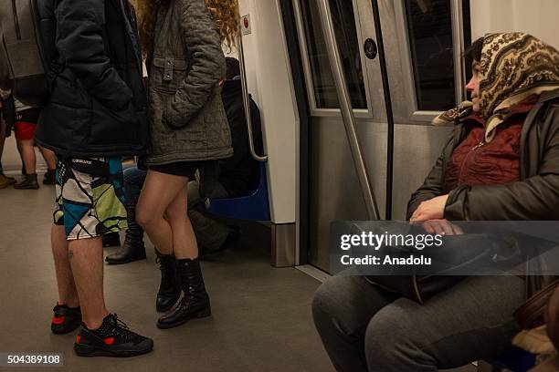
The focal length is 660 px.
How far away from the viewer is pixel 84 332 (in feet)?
7.95

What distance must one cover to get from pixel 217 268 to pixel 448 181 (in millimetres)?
2182

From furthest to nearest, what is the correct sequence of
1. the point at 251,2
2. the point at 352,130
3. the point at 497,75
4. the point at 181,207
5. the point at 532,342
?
the point at 251,2 → the point at 181,207 → the point at 352,130 → the point at 497,75 → the point at 532,342

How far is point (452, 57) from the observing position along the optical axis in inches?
97.8

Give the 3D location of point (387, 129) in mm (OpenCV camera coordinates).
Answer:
(477, -252, 2922)

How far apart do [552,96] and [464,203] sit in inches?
12.3

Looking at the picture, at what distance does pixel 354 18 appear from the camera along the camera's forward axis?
299 cm

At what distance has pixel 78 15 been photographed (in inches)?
82.2

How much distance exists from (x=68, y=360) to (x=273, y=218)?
4.99ft

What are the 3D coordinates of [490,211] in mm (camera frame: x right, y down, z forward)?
(439, 54, 1382)

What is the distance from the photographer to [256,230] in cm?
434

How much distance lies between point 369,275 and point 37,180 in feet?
22.6

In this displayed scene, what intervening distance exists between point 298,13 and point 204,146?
1.22 metres

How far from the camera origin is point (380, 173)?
119 inches

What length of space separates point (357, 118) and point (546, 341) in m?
2.08

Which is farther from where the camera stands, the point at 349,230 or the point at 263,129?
the point at 263,129

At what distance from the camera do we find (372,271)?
60.0 inches

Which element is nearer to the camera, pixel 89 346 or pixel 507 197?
pixel 507 197

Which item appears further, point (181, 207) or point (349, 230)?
point (181, 207)

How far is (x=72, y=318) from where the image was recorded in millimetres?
2656

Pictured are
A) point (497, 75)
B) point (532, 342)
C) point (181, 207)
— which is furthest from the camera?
point (181, 207)

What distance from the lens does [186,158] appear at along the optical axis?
8.19 feet

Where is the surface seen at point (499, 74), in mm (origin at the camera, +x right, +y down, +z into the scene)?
(504, -257, 1521)
